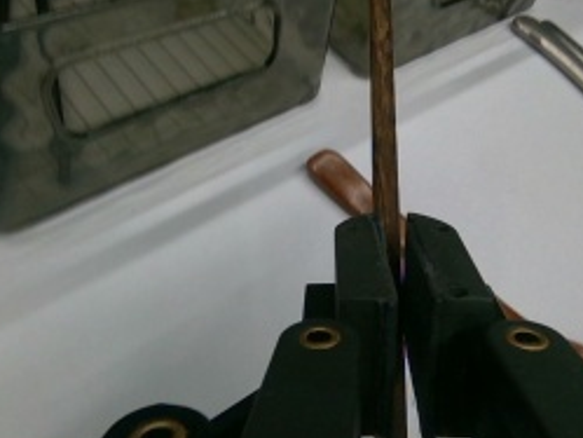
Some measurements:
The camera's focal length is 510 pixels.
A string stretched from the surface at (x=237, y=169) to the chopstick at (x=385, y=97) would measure 10.2 cm.
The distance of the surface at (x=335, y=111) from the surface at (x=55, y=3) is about 15.0 cm.
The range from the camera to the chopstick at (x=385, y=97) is 12.9 cm.
